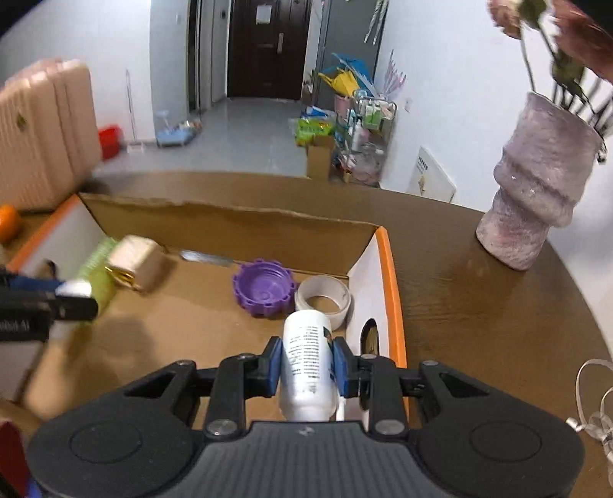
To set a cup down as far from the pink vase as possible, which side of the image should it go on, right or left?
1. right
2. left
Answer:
2.
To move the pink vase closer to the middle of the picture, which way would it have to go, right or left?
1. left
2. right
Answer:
1.
